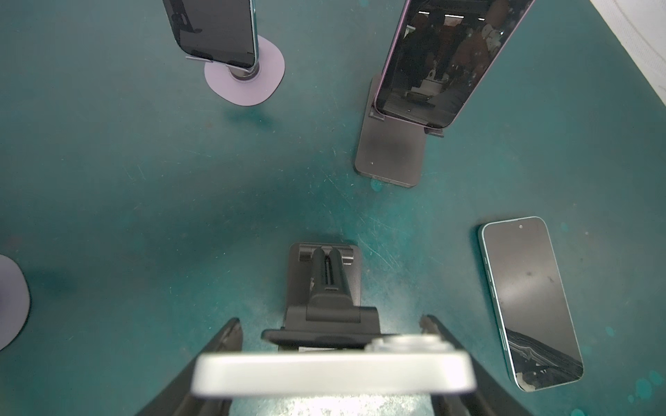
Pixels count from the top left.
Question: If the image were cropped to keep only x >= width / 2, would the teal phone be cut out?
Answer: no

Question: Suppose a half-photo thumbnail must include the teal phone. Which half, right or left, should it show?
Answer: right

